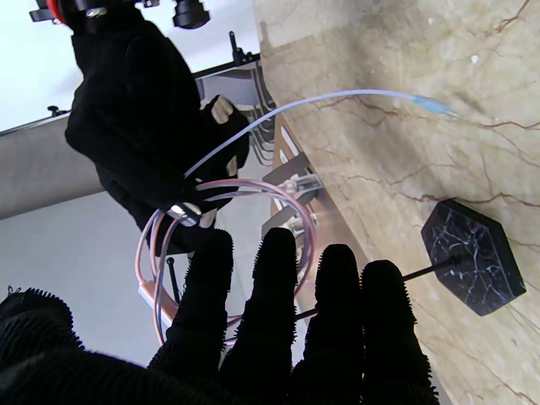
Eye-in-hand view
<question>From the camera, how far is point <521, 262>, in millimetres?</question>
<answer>approx. 222 millimetres</answer>
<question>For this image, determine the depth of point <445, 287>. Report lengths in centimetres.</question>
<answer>approx. 32.2 centimetres</answer>
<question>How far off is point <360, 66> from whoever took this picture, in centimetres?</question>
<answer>approx. 35.0 centimetres</answer>
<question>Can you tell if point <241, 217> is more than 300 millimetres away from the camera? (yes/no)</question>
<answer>yes</answer>
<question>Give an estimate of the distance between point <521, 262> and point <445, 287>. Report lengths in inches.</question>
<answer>approx. 4.3 inches</answer>
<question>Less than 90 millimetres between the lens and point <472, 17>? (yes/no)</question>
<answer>no</answer>
